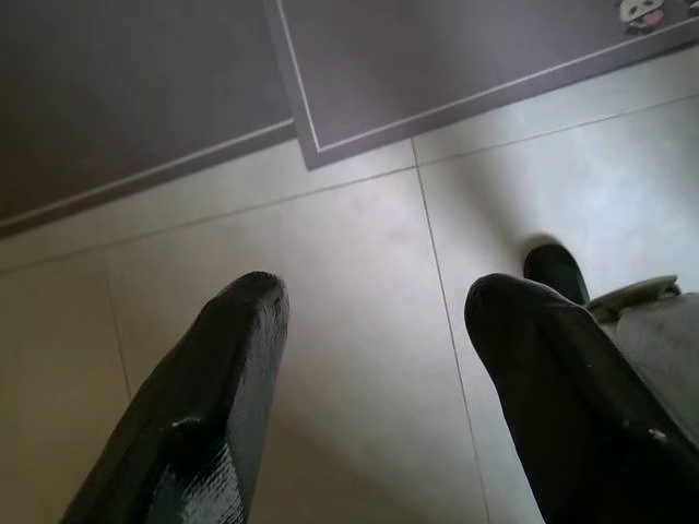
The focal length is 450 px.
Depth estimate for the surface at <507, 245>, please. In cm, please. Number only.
60.0
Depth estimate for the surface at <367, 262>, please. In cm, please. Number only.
65.3
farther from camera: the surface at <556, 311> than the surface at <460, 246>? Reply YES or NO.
NO.
